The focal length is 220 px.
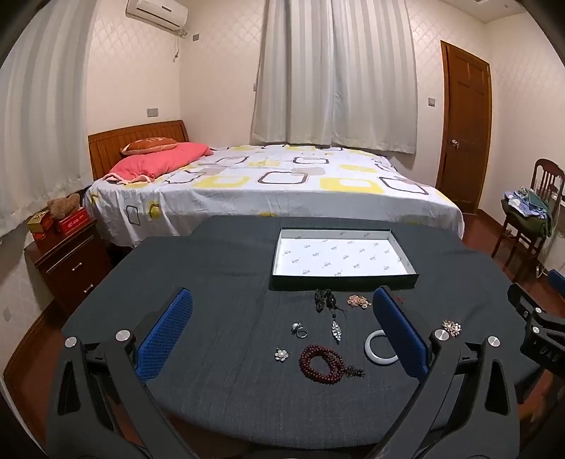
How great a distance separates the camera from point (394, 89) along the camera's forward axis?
1.574 metres

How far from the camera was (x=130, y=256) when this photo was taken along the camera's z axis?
0.534 meters

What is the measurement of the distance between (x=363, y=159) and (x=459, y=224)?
0.950 meters

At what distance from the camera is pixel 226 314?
0.379m

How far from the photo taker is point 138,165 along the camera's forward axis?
112.8 cm

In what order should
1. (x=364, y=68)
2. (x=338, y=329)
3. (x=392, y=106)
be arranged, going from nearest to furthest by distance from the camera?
(x=338, y=329) → (x=364, y=68) → (x=392, y=106)

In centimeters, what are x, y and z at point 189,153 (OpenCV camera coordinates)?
(-72.2, -57.6, 150.0)

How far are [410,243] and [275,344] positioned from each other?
508mm

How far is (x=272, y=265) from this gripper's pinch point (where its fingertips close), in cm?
38.5

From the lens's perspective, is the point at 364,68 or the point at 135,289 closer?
the point at 135,289

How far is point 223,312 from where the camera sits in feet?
1.253

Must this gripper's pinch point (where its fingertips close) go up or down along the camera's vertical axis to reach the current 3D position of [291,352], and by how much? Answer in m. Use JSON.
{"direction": "down", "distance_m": 0.164}

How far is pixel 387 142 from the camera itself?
1.822m

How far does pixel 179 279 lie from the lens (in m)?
0.459

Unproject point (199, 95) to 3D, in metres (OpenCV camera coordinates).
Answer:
(-0.908, -1.447, 1.925)

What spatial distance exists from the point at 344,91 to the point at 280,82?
2.024ft

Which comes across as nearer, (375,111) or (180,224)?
(180,224)

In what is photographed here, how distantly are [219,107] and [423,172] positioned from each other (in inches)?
91.07

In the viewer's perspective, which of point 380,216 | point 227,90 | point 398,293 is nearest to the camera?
point 398,293

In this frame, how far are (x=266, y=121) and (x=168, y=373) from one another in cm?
210.2

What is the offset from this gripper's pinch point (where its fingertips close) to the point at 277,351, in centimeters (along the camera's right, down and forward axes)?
(-0.9, 16.2, 17.8)

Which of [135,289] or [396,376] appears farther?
[135,289]

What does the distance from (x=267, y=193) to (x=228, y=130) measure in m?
1.643

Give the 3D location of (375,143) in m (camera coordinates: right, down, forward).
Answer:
(0.891, -0.807, 1.843)

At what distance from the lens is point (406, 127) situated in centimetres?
173.2

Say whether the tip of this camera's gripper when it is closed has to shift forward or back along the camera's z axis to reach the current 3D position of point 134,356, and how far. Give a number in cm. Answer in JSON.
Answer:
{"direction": "back", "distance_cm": 7.4}

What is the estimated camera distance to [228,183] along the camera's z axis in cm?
92.1
